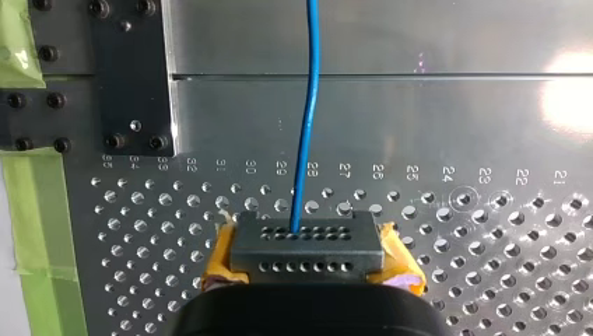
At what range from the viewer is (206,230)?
0.28 m

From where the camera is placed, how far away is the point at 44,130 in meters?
0.29

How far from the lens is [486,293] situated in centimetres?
26.1

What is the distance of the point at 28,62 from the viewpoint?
0.27 m

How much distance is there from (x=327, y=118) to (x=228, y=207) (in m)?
0.09

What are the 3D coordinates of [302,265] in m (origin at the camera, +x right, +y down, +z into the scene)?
(0.001, 0.023, 0.114)

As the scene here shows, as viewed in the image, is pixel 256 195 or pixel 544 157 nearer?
pixel 544 157

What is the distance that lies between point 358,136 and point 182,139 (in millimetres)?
113

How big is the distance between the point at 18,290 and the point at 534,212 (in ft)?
1.21

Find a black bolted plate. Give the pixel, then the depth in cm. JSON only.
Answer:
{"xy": [132, 84], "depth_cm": 26.4}

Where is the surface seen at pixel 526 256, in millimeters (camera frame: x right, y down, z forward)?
(136, 46, 251)

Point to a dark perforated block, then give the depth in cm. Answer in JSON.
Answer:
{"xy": [308, 248], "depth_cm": 11.5}

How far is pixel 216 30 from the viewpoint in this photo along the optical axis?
0.820ft

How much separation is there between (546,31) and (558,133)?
2.16 inches

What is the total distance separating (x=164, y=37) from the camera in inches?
9.92

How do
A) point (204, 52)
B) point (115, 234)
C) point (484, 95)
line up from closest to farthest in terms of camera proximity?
point (484, 95), point (204, 52), point (115, 234)

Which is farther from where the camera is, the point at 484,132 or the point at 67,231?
the point at 67,231

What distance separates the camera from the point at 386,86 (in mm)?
240

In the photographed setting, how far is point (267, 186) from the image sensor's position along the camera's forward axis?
0.885ft
